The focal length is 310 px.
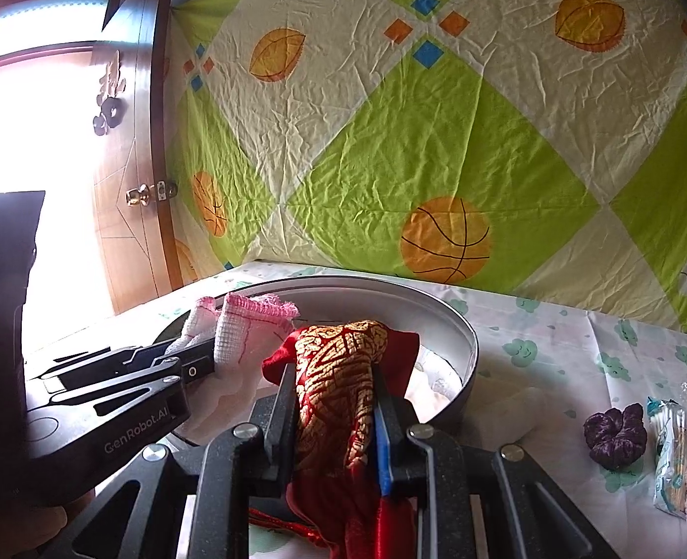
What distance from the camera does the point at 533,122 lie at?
1.027 feet

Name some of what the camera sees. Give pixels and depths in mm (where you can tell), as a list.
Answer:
- cloth (253, 319): 162 mm
- purple scrunchie (615, 433)

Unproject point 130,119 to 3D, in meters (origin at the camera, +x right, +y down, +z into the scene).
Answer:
(-0.655, -0.516, 0.681)

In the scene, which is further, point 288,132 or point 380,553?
point 288,132

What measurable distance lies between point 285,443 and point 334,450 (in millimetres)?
18

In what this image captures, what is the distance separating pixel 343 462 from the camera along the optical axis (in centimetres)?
8.2

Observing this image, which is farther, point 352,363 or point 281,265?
point 281,265

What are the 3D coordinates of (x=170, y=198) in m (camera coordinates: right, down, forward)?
(-0.497, -0.241, 0.758)

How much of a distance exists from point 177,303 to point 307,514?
490mm

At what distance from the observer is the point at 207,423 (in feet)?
0.451

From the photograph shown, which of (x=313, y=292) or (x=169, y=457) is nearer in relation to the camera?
(x=169, y=457)

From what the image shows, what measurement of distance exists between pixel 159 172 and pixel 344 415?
0.867 meters

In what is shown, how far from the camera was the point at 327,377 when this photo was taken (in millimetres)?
98

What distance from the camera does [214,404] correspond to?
0.470 ft

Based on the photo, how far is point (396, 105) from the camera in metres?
0.403

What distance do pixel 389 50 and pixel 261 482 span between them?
520mm

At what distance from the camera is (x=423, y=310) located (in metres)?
0.296

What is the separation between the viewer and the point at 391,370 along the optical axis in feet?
0.403
